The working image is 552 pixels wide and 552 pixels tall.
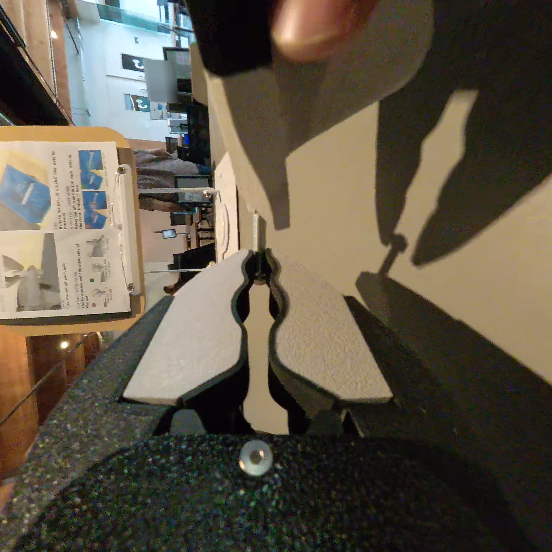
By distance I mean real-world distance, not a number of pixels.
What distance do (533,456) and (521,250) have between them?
2.68 inches

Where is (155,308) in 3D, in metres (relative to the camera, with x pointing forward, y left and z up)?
(0.088, 0.040, -0.011)

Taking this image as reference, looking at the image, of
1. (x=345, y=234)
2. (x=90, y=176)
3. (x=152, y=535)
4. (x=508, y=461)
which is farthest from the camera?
(x=90, y=176)

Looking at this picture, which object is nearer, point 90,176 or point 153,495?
point 153,495

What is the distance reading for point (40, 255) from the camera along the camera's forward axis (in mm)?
415

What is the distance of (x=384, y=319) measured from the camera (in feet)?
0.487

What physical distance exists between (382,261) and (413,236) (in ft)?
0.073

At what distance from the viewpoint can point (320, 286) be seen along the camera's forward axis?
104mm

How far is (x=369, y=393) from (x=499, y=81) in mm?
111

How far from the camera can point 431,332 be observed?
124mm

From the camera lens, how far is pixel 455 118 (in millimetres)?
109

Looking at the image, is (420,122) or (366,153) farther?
(366,153)

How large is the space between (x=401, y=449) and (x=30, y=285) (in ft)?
1.834

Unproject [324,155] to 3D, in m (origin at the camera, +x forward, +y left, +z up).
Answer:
(0.189, -0.033, 0.083)

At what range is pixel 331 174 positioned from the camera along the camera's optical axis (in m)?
0.183

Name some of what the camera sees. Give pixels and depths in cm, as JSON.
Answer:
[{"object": "silver bolt", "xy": [257, 229], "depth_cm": 12.0}, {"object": "instruction sheet", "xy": [35, 229], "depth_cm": 41.2}]

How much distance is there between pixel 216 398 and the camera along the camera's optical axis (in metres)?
0.067

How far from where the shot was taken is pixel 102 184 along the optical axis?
426mm
